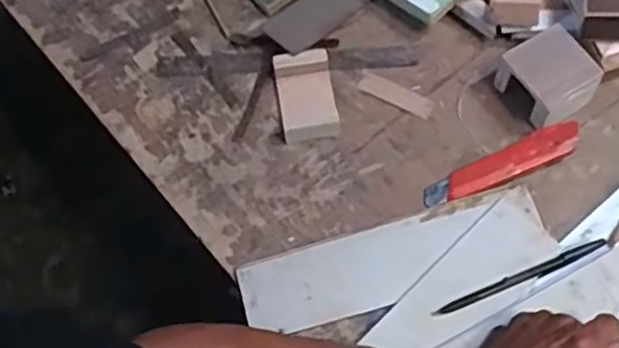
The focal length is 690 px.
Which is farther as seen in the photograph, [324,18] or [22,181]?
[22,181]

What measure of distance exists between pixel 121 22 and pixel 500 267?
441 millimetres

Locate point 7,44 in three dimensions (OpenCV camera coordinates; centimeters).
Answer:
(-67.1, -28.9, 161.5)

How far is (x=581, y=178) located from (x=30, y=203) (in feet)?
3.964

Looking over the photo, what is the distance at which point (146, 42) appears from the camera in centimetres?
69.4

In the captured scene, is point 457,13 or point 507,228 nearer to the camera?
point 507,228

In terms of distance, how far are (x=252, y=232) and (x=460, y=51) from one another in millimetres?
269

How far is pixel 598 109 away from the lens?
62.7 cm

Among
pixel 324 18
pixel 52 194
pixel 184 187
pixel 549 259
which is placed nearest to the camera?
pixel 549 259

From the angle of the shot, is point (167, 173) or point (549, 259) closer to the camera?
point (549, 259)

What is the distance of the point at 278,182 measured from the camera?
622 millimetres

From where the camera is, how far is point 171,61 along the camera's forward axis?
2.246 ft

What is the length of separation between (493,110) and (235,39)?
0.858 feet

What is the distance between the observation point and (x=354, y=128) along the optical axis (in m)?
0.640

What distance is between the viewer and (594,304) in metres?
0.531

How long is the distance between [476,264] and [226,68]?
30.4cm

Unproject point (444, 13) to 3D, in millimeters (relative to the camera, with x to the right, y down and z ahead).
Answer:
(131, -155, 657)

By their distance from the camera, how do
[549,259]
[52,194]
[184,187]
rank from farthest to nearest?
[52,194], [184,187], [549,259]

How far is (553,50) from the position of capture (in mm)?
606

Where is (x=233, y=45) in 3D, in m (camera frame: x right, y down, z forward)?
(-0.073, -0.126, 0.688)

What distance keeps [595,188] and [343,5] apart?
301mm

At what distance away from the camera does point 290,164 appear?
2.064ft

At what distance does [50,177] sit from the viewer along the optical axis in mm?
1501
